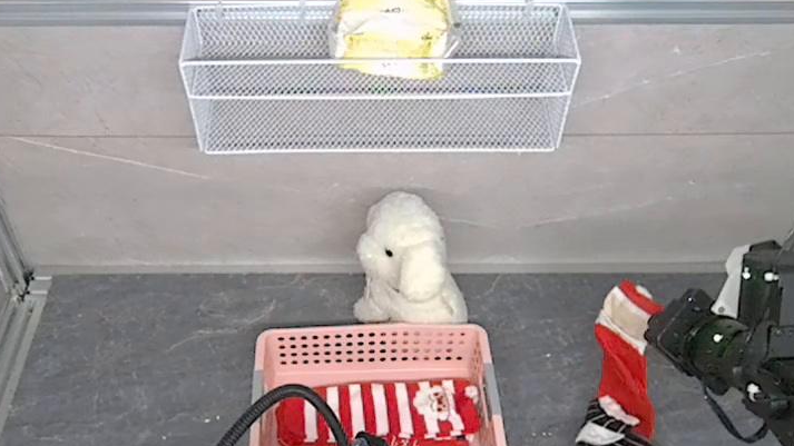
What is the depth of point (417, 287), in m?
0.976
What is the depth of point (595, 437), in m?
0.966
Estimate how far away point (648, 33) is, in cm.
97.6
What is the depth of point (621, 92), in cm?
103.7
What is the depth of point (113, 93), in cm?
103.6
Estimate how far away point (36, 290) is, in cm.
125.7
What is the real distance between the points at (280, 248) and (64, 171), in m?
0.333
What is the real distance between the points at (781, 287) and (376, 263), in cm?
48.9
